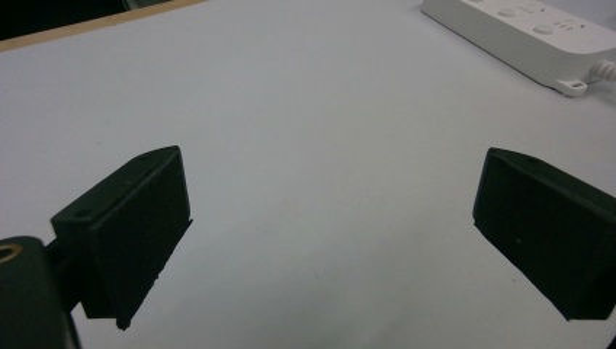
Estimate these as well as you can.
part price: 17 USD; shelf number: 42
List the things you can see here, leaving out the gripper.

white tabletop, white power strip with cord

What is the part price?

17 USD

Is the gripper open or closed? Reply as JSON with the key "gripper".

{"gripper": "open"}

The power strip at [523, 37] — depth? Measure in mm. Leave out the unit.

275

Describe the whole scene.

Two dark gripper fingers are spread apart over a mostly bare white tabletop. A white power strip with a cord lies at the top right. The table's light brown edge shows at the top left, with a dark area beyond it.

